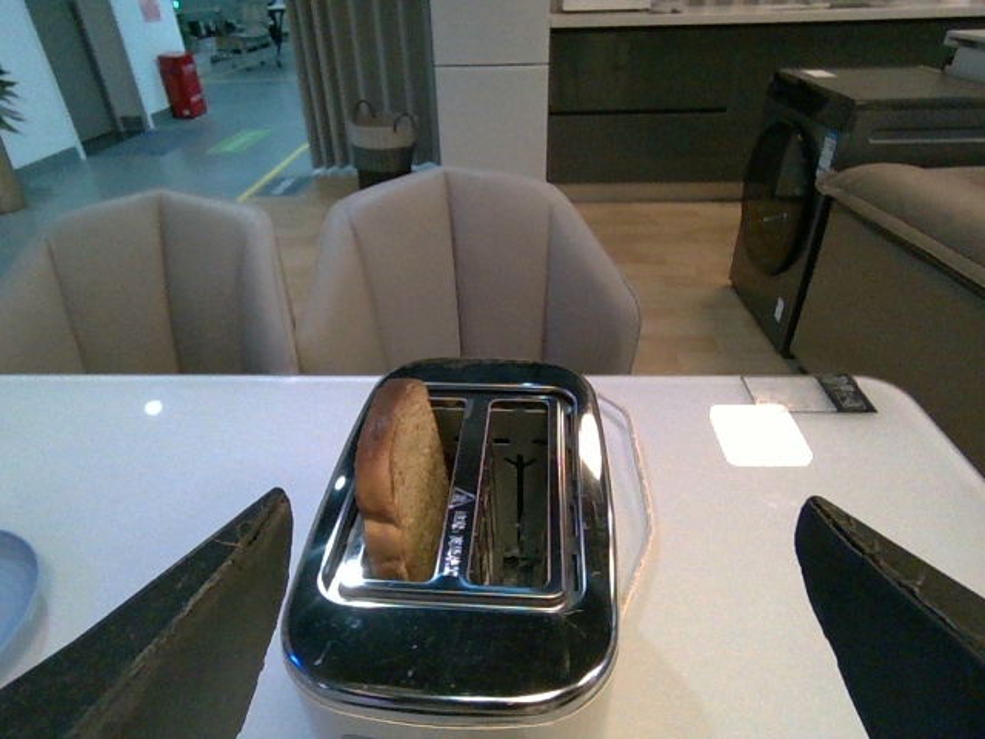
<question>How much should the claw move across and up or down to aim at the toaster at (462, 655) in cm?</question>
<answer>left 2.1 cm, then down 15.6 cm</answer>
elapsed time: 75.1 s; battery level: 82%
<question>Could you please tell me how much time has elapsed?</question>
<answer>The elapsed time is 75.1 s.</answer>
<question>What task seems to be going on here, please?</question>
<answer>Handling bread at a toaster</answer>
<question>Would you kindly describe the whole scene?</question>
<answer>A toaster with a shiny top stands on a glossy white table, with a slice of bread in its left slot and its right slot empty. Dark gripper fingers reach in from both sides, and part of a bluish dish shows at the left edge. Behind the table are two beige chairs, a basket, dark cabinets and a dark front-loading machine.</answer>
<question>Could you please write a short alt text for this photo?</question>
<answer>A slice of bread sits in one slot of a two-slot toaster on a white table, with gripper fingers on either side.</answer>
